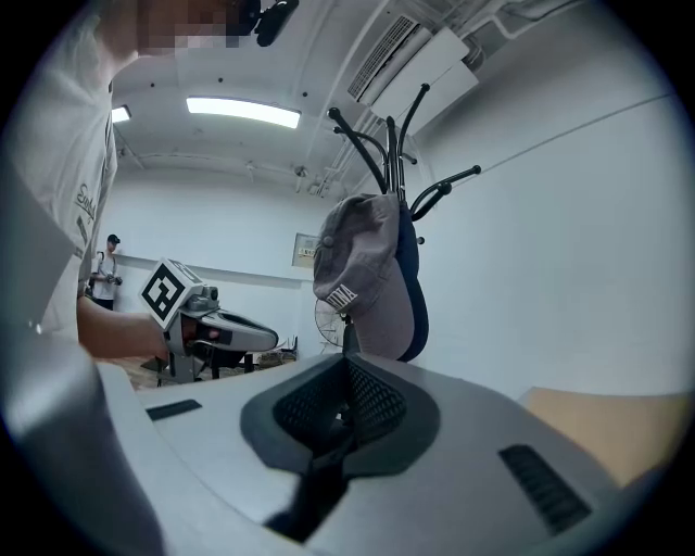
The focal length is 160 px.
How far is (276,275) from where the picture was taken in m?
2.339

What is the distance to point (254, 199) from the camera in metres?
2.235

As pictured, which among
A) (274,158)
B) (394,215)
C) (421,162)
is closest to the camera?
(394,215)

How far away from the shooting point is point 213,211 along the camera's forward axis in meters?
1.930

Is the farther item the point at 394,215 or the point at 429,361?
the point at 429,361

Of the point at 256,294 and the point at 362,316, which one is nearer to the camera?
the point at 362,316

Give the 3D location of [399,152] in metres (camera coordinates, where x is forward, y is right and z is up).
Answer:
(0.337, 0.121, 0.297)

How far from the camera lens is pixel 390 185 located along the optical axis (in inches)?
12.38

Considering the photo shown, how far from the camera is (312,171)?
7.287ft

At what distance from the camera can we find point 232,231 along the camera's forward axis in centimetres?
206.9

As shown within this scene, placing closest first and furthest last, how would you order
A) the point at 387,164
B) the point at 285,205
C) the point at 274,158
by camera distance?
the point at 387,164 → the point at 274,158 → the point at 285,205

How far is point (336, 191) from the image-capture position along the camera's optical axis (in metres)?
2.647

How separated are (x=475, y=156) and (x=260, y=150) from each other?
253.7 centimetres

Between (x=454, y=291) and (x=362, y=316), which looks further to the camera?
(x=454, y=291)

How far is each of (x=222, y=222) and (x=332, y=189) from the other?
1.835 m

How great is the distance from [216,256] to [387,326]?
2.625 meters

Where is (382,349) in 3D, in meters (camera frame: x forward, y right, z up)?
(0.211, 0.046, -0.104)

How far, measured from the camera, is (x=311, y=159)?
201.1cm

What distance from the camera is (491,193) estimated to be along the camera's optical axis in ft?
2.753

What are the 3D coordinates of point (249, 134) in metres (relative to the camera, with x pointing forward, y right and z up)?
(1.545, -1.317, 1.834)

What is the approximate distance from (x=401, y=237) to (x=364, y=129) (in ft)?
6.565

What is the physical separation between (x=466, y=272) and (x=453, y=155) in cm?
101.9

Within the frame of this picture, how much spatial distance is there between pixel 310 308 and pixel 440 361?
1977 mm
